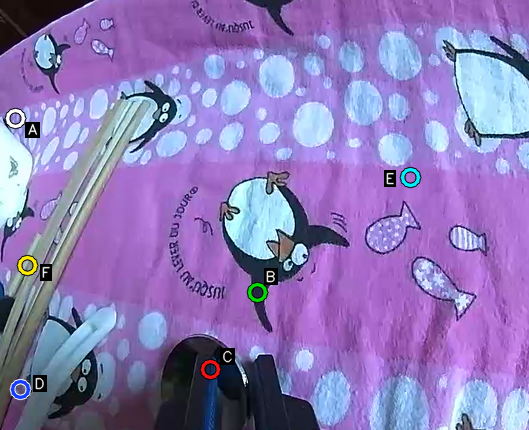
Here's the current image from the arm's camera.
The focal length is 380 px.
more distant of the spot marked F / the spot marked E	spot marked F
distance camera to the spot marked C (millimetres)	98
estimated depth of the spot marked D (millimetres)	149
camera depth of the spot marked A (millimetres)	288
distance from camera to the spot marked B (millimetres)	133
